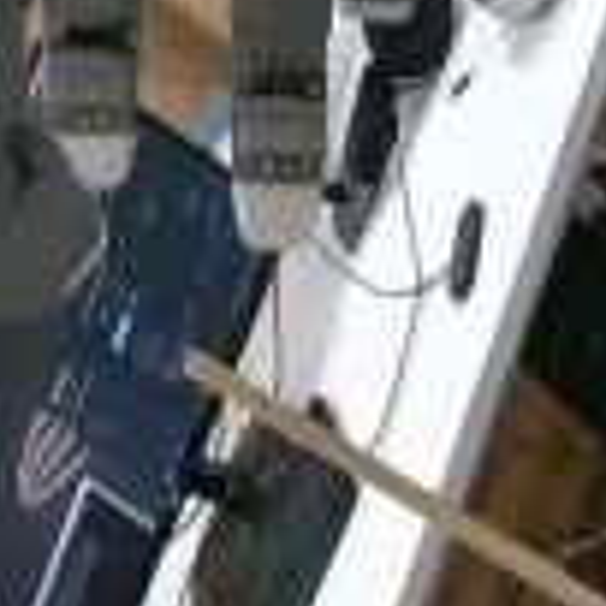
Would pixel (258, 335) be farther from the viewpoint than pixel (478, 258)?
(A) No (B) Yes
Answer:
(B) Yes
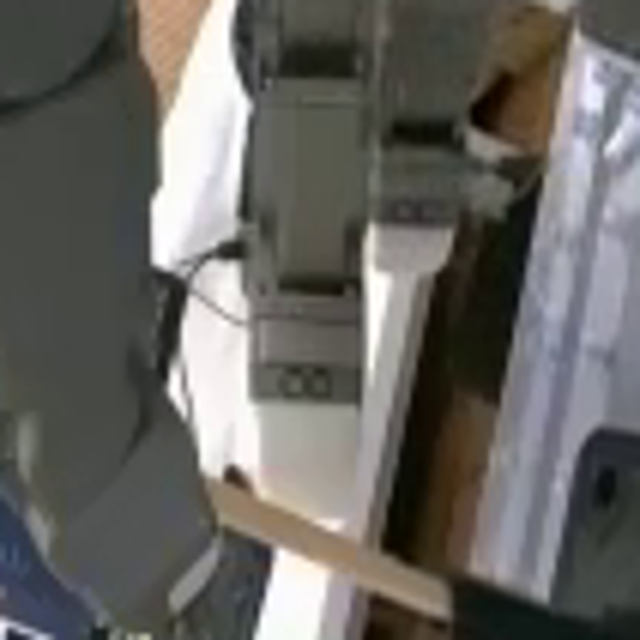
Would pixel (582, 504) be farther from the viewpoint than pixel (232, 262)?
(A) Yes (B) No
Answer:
(B) No
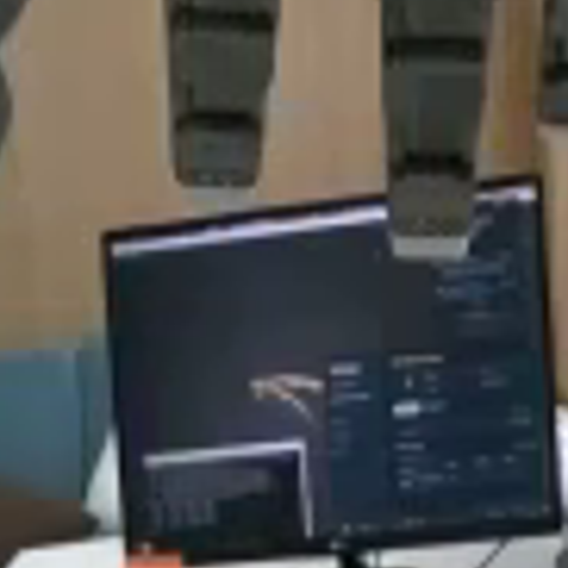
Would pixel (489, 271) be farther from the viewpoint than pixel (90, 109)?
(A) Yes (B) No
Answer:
(B) No
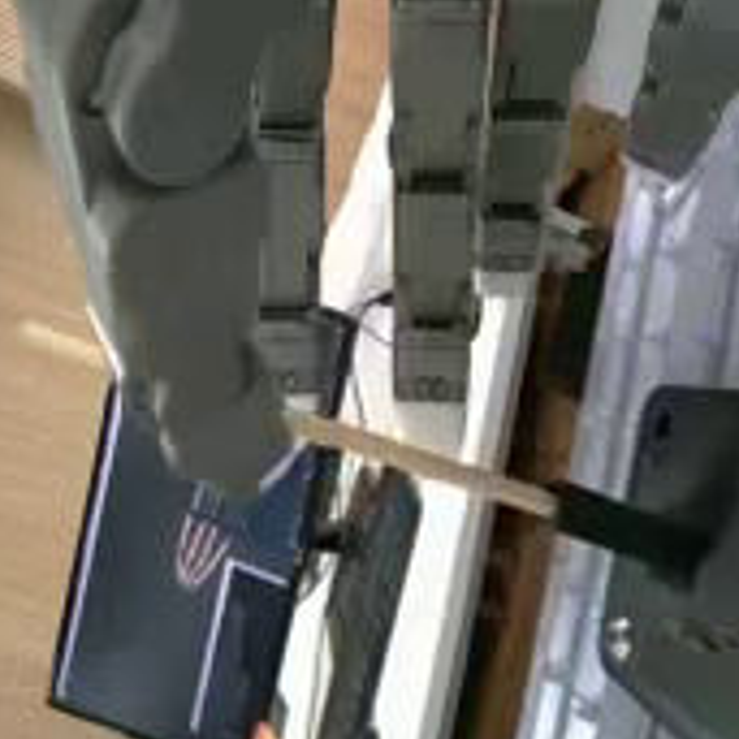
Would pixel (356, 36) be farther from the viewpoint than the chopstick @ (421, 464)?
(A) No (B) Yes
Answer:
(B) Yes
